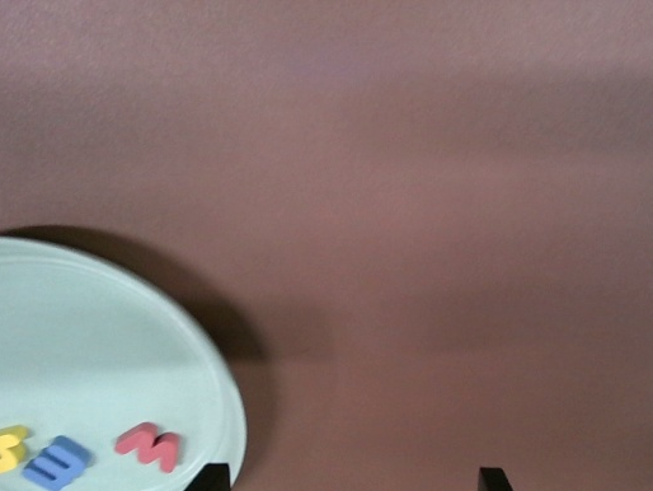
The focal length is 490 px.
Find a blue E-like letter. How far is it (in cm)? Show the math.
Position in the image: (59, 462)
Edge pixels: (42, 449), (73, 480)
Size in pixels = √((73 - 42)² + (480 - 449)²) = 44 px
Actual size ≈ 2.5 cm
Distance = focal length × actual size / size in pixels = 490 × 2.5 / 44 = 27.8 cm
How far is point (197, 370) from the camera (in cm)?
26.8
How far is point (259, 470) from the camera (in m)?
0.309
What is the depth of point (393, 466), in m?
0.315
